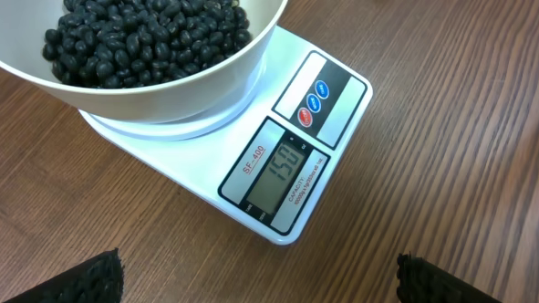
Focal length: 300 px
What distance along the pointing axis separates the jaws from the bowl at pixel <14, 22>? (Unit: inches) 4.5
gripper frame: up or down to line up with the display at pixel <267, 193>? down
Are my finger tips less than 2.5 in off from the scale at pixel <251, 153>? No
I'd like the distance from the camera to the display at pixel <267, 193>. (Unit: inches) 8.0
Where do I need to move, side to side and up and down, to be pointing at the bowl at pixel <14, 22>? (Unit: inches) 5.6 left, 2.8 up
